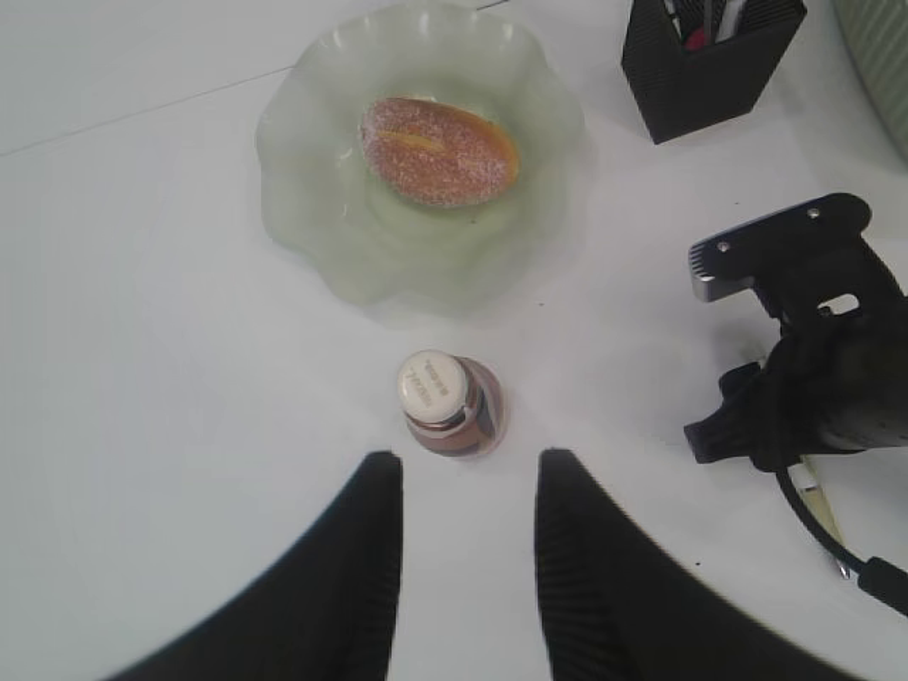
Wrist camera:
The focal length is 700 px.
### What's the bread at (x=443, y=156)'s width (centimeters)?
6.6 centimeters

